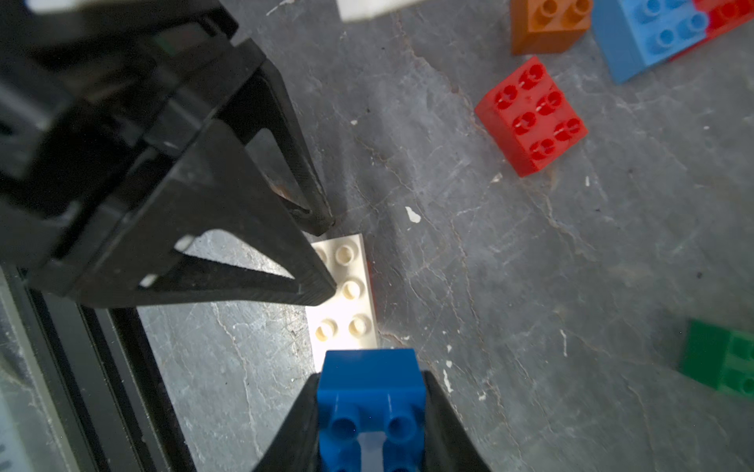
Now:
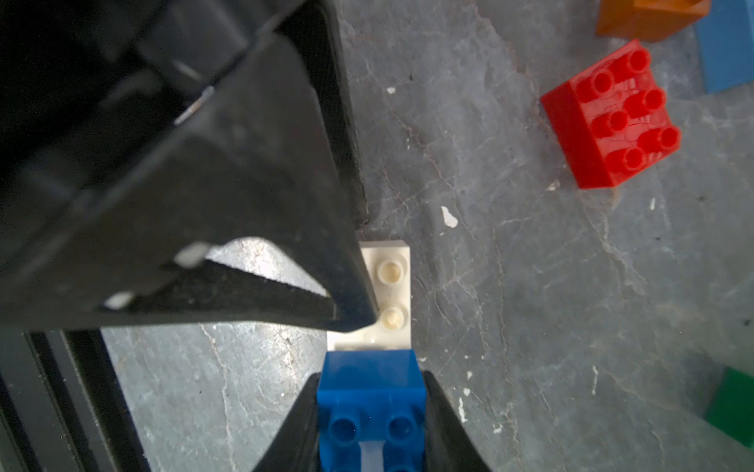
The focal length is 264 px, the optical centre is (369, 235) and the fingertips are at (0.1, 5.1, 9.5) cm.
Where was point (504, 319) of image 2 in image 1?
[473, 296]
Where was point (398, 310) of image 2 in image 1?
[353, 283]
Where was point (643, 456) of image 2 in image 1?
[624, 411]
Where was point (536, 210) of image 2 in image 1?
[485, 200]
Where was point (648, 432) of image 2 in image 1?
[625, 388]
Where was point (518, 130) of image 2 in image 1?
[460, 137]
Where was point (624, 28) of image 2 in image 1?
[533, 46]
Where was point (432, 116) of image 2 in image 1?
[388, 137]
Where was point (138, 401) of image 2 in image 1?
[178, 395]
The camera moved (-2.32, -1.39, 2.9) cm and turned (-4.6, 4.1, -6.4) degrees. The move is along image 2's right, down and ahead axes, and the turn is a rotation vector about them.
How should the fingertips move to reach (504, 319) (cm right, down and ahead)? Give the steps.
In image 1: (473, 296)
Lens distortion: small
Without the rotation = (473, 296) rotated by (4.6, -4.1, 6.4) degrees = (444, 283)
Shift in x = 444 - 504 = -60 px
Pixels from centre = 444 - 369 = 75 px
Depth = (focal length * move right - pixels from centre * move ahead) / shift = (264 * (-2.32) - 75 * 2.9) / (-60) = (-612.48 - 217.5) / (-60) = -829.98 / (-60) = 13.8 cm
Right of the camera ~ 7.1 cm
Down from the camera ~ 4.1 cm
Offset = (right, down, depth) - fingertips = (7.1, 4.1, 13.8) - (0.1, 5.1, 9.5) = (7.0, -1.0, 4.3) cm
If I closed now, would that point be between the fingertips? no
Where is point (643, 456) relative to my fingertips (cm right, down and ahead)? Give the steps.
In image 1: (624, 411)
Lens distortion: small
Without the rotation = (624, 411) rotated by (4.6, -4.1, 6.4) degrees = (561, 396)
Shift in x = 561 - 643 = -82 px
Pixels from centre = 561 - 369 = 192 px
Depth = (focal length * move right - pixels from centre * move ahead) / shift = (264 * (-2.32) - 192 * 2.9) / (-82) = (-612.48 - 556.8) / (-82) = -1169.28 / (-82) = 14.3 cm
Right of the camera ~ 14.9 cm
Down from the camera ~ 11.2 cm
Offset = (right, down, depth) - fingertips = (14.9, 11.2, 14.3) - (0.1, 5.1, 9.5) = (14.8, 6.1, 4.8) cm
If I closed now, would that point be between the fingertips? no
